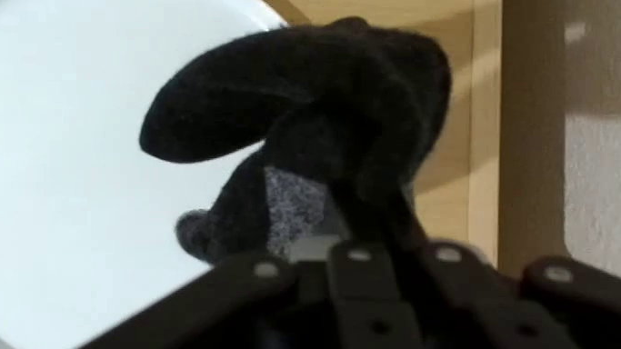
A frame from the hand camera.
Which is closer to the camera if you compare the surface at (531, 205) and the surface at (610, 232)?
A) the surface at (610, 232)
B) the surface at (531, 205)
A
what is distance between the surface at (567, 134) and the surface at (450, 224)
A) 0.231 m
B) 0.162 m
B
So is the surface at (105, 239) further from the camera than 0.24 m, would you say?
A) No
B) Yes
B
